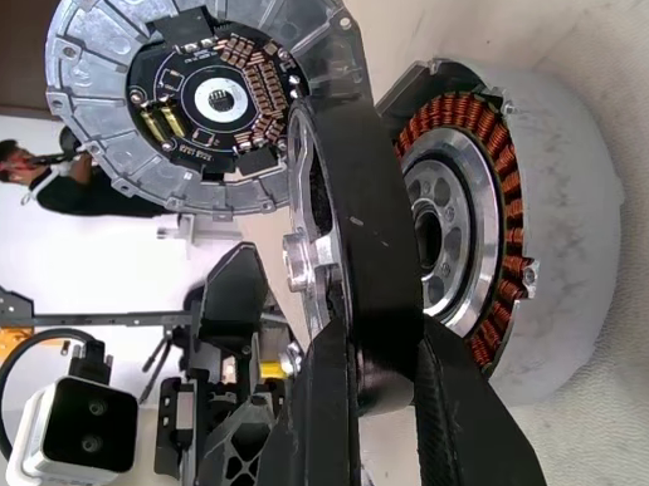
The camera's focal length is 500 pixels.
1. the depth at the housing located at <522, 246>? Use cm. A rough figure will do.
10 centimeters
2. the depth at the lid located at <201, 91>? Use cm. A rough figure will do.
15 centimeters
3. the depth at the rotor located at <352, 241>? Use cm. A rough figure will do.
8 centimeters
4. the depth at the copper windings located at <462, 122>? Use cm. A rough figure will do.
13 centimeters
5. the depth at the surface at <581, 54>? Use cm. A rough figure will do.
12 centimeters
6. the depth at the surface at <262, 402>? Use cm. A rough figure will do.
16 centimeters
